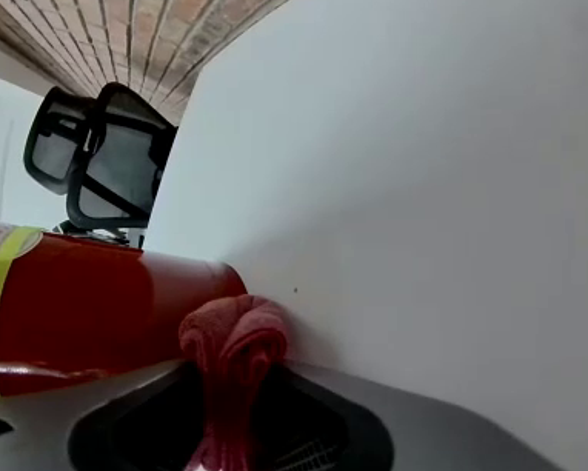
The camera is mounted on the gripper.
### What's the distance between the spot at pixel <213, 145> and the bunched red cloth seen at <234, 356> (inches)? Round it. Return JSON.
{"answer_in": 11}

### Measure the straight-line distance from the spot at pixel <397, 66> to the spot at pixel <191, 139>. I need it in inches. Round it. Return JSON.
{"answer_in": 14}

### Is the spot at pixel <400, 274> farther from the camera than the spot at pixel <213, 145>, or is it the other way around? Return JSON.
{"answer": "spot at pixel <213, 145>"}

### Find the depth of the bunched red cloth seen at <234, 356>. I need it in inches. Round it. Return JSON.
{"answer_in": 3}

